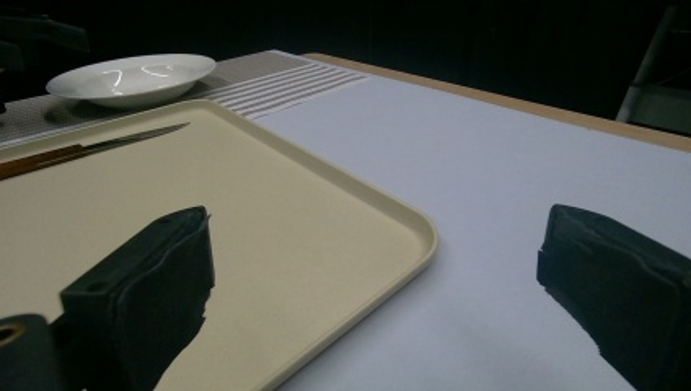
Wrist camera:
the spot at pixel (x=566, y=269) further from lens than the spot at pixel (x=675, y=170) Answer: no
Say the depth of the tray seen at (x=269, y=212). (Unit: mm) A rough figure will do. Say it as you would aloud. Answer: two hundred sixty-three millimetres
